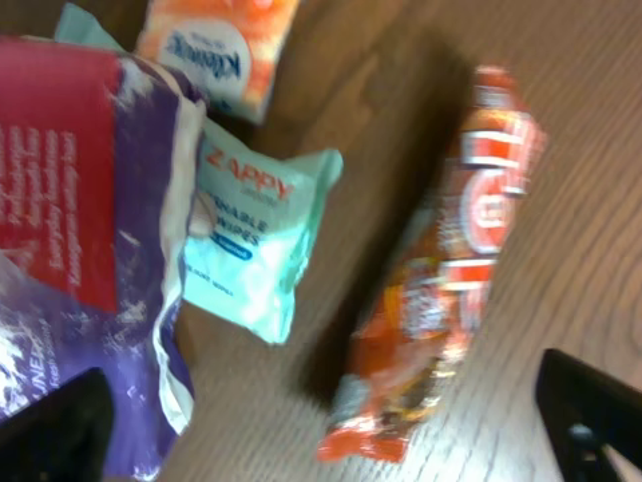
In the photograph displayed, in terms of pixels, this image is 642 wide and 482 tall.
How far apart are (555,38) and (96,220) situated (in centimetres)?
21.8

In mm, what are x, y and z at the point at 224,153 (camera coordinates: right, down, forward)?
(-35, -31, 154)

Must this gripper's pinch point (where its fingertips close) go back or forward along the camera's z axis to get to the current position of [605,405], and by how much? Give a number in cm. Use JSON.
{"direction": "back", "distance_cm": 2.1}

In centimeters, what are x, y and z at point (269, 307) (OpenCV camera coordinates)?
(-2.0, 2.6, 17.0)

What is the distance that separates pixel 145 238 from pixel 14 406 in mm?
61

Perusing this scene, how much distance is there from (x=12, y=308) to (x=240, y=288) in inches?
2.87

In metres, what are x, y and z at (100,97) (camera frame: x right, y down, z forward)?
(-0.049, -0.032, 0.096)

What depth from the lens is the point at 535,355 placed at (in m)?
0.210

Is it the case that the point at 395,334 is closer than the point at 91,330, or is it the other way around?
the point at 91,330

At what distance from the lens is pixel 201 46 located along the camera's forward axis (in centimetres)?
17.4

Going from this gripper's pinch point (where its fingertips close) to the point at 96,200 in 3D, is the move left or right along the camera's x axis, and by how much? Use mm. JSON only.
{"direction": "left", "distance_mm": 51}

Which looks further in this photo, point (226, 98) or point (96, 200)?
point (226, 98)

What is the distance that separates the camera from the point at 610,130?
213 millimetres

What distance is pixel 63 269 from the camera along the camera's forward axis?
10.6 cm

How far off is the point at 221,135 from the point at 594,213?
0.593ft

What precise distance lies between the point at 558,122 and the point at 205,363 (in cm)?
20.0

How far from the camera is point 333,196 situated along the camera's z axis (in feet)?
0.643

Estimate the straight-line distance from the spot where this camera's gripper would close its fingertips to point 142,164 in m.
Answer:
0.068

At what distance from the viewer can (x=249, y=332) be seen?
192 mm

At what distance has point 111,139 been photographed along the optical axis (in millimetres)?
98

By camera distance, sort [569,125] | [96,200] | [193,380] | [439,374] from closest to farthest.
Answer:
1. [96,200]
2. [439,374]
3. [193,380]
4. [569,125]

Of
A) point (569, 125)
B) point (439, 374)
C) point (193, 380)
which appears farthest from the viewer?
point (569, 125)

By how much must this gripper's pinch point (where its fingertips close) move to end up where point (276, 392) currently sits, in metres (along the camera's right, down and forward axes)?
(-0.018, 0.033, 0.099)

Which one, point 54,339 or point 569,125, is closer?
point 54,339

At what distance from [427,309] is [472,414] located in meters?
0.076

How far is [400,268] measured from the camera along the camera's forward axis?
18.0 centimetres

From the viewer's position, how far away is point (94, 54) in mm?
99
